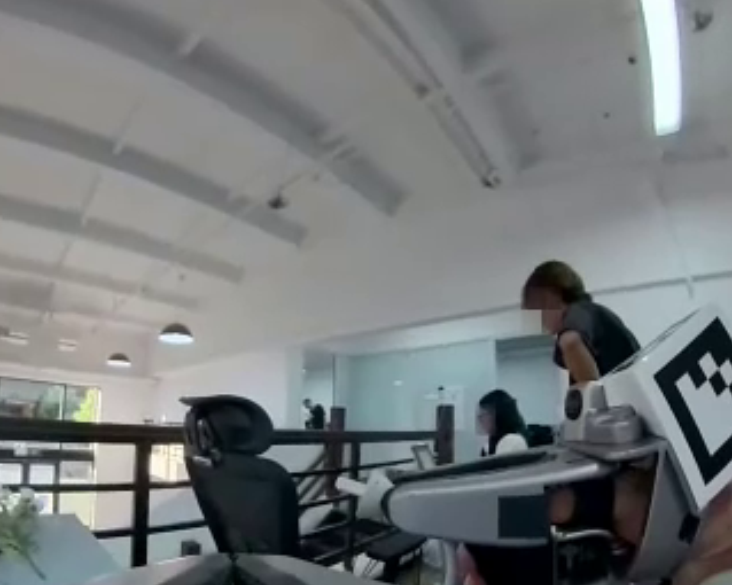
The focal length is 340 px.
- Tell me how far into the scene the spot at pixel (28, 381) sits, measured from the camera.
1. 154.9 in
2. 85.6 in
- 1.
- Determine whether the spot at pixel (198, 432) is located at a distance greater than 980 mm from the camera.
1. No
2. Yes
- 1.
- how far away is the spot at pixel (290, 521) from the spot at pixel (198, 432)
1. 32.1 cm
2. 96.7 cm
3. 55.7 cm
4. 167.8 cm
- 1.
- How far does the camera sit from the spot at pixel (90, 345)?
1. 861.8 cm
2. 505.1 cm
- 2.
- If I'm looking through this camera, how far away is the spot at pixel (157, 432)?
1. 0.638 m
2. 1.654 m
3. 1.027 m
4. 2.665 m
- 3.
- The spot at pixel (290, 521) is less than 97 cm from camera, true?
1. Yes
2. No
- 1.
